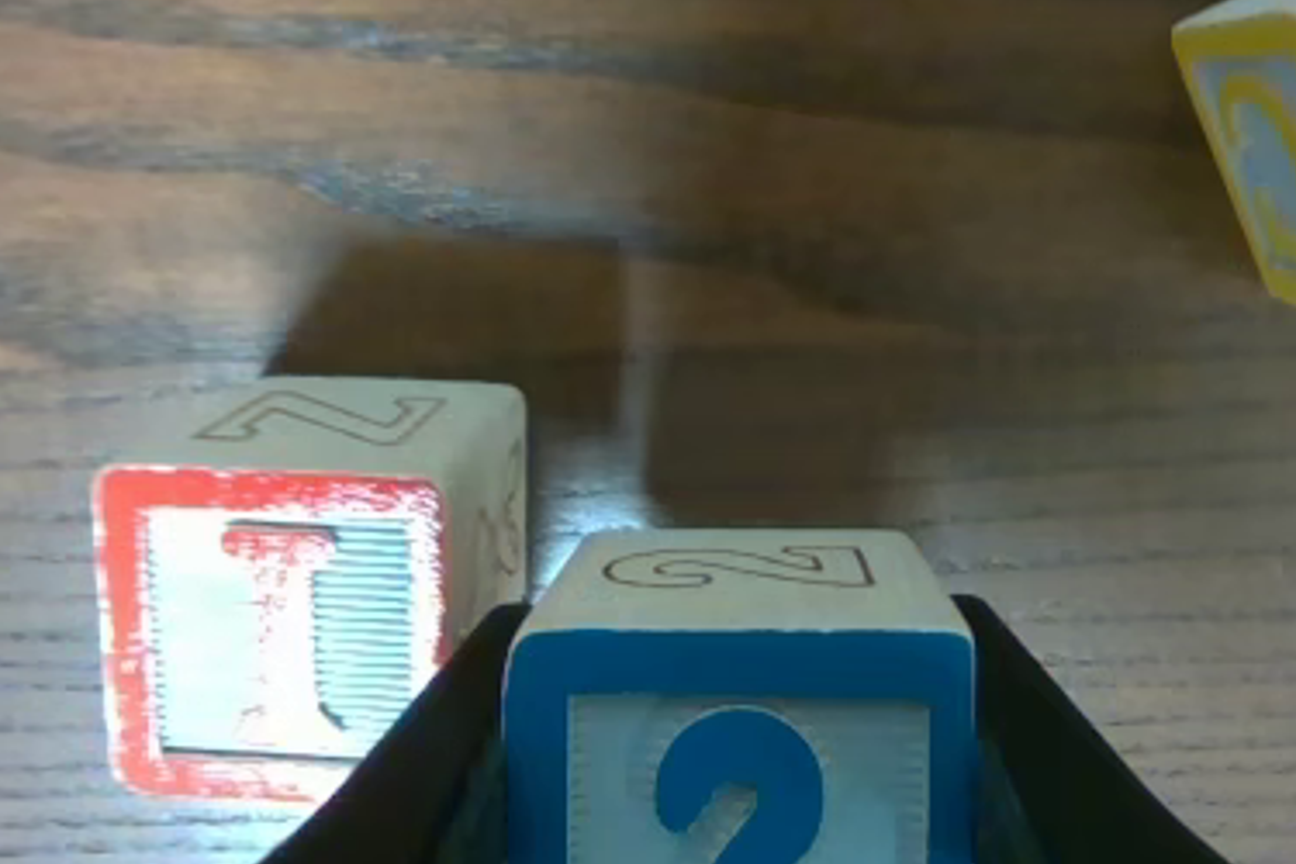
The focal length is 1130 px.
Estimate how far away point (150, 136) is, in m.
0.12
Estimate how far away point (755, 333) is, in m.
0.12
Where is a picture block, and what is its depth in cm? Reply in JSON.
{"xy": [309, 520], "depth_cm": 9.1}
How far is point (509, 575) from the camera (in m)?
0.11
